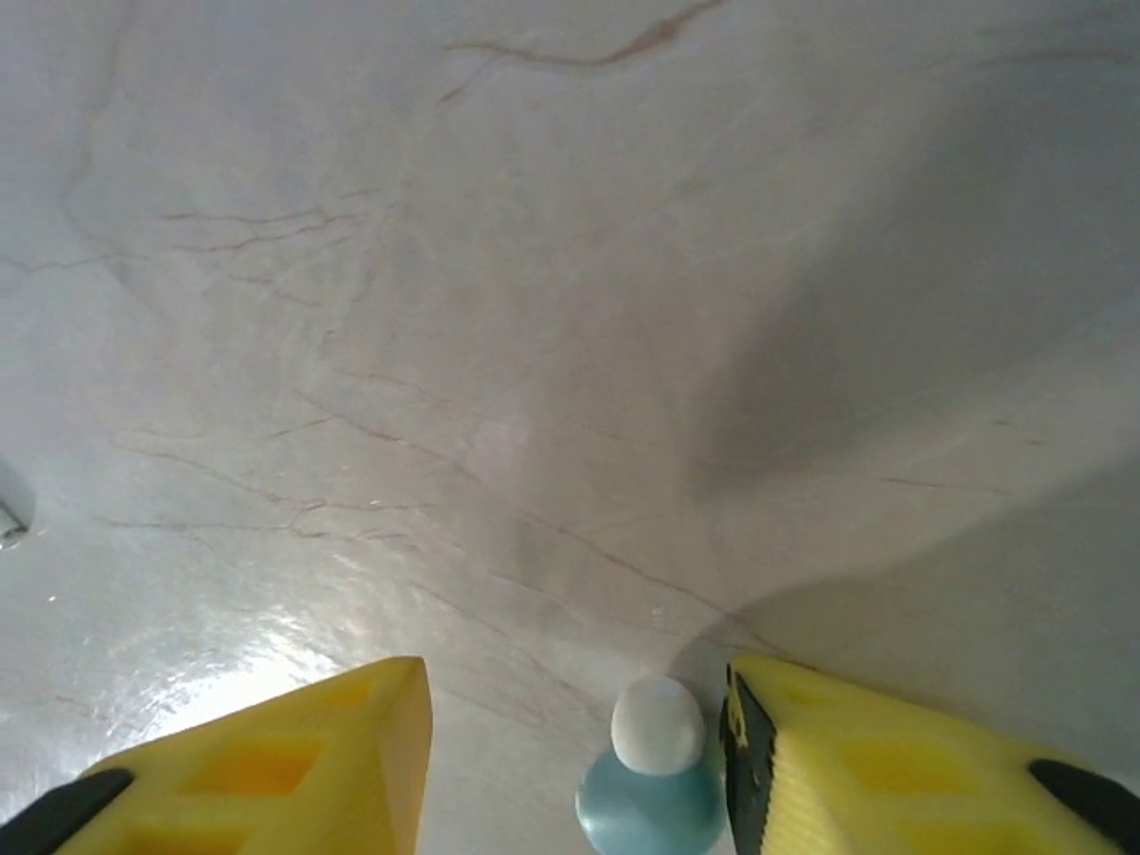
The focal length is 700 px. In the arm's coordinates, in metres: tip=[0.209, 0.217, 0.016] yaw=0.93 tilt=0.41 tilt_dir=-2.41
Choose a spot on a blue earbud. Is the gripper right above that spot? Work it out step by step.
Blue earbud: pixel (651, 814)
Going straight down, the gripper lands at: (594, 657)
Error right in the picture ≈ 0.012 m
Error up in the picture ≈ -0.014 m
Picture right, in the arm's axes = (cos(yaw), sin(yaw)) = (cos(0.93), sin(0.93)) = (0.598, 0.802)
Picture up, in the arm's axes = (-sin(yaw), cos(yaw)) = (-0.802, 0.598)
Move = error right × picture right + error up × picture up = 0.012 × (0.598, 0.802) + (-0.014) × (-0.802, 0.598) = (0.018, 0.001) m
New position = tip + move = (0.209, 0.217) + (0.018, 0.001) = (0.227, 0.218) m
Length of the move = √(0.018² + 0.001²) = 0.018 m
Lined up (within 0.02 m)? 0.018 < 0.02, so yes
